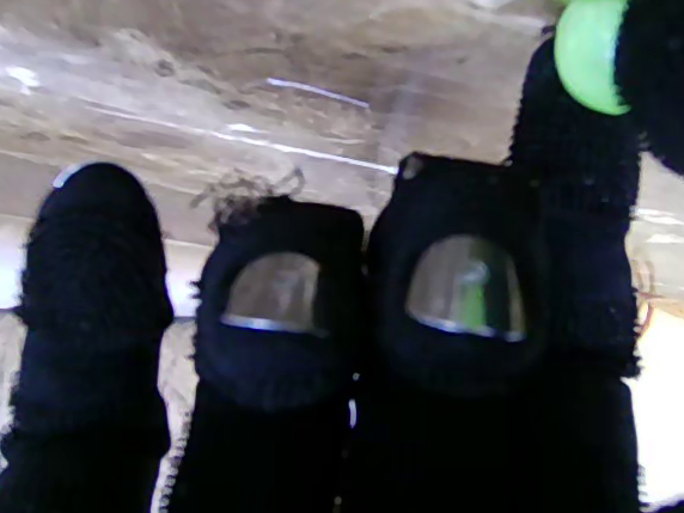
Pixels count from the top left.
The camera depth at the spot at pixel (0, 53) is 17.6 cm.
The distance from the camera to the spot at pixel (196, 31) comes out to 14.2 cm.
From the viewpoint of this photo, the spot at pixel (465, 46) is 12.8 cm away.
